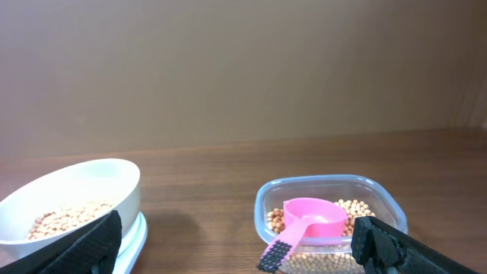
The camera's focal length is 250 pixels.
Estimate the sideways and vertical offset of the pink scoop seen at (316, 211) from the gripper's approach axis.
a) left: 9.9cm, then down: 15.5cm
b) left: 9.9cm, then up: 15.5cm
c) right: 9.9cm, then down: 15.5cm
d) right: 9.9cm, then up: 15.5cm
c
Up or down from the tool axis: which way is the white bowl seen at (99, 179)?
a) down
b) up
a
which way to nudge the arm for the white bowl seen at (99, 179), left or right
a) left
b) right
a
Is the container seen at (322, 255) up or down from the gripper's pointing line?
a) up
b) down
b
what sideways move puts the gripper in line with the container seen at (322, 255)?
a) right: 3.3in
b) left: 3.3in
a
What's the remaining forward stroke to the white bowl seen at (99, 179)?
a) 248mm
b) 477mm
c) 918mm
a
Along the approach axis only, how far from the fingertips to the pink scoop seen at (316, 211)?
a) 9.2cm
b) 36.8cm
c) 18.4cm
c
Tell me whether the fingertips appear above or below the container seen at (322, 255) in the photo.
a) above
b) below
a
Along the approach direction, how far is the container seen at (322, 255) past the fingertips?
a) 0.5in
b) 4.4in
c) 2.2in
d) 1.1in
b
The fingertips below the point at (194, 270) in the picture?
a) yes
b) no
b
